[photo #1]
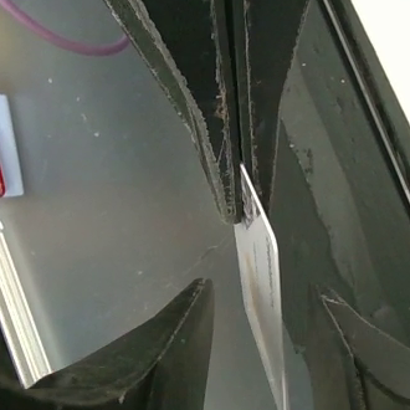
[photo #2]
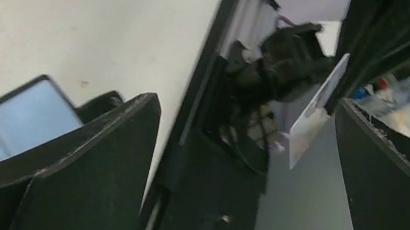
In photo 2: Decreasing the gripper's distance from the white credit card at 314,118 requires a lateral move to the right.
